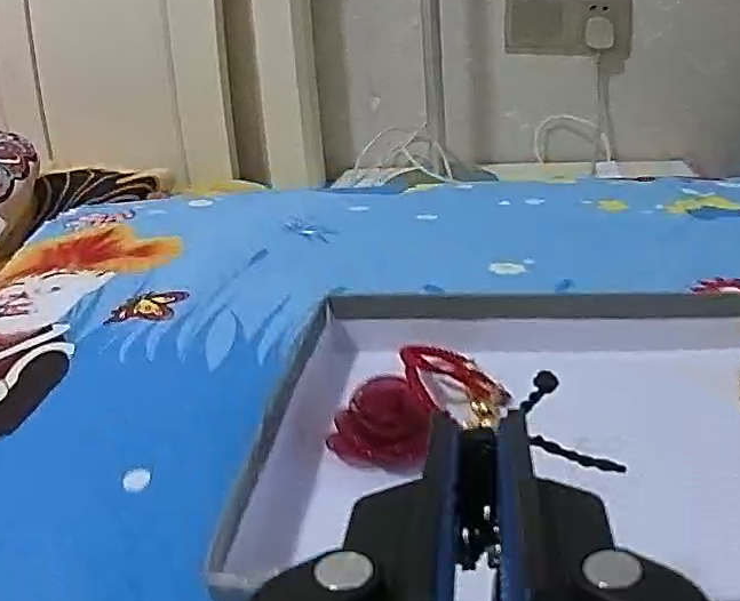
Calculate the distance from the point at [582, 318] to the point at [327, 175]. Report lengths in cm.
About 75.5 cm
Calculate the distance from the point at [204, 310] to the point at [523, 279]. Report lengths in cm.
About 18.2 cm
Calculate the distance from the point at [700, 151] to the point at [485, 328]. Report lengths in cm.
About 77.8 cm
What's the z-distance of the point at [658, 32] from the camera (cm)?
About 86.0 cm
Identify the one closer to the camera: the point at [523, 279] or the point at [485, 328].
The point at [485, 328]
